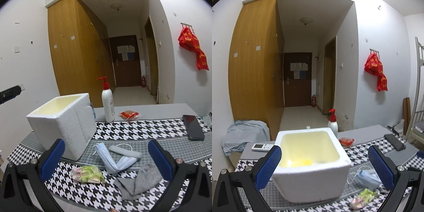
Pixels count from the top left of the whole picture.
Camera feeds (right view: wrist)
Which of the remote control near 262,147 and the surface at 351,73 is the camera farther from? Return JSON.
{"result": "surface at 351,73"}
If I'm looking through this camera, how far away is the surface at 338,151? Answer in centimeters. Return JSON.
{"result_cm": 22.8}
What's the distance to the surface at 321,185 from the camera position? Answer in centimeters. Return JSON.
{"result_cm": 18.6}
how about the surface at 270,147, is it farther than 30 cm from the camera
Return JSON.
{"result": true}
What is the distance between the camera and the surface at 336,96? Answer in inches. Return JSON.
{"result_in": 86.0}
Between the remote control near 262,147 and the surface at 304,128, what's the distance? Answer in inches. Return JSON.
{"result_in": 73.5}
